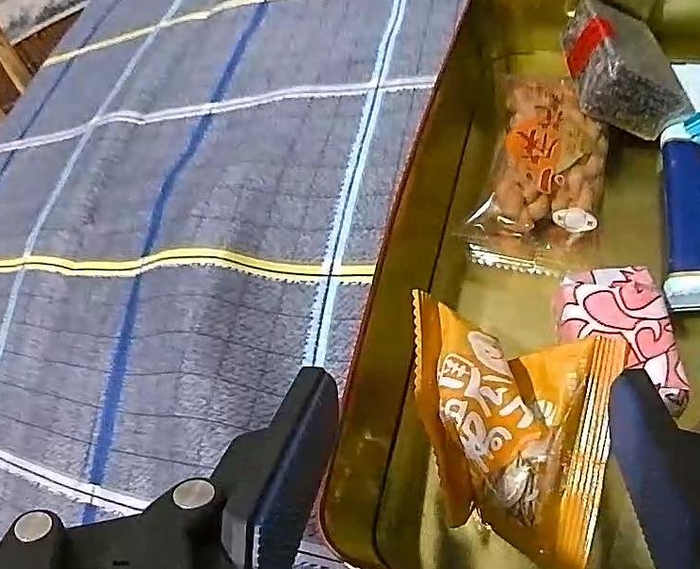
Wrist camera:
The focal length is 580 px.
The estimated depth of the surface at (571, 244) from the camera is 19.3 centimeters.
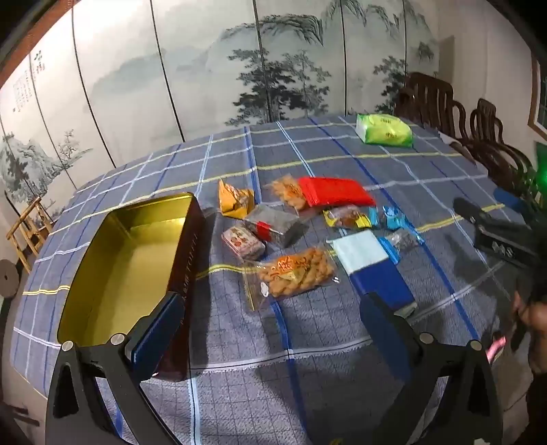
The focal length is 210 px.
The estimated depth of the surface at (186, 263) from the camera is 22.5 centimeters.
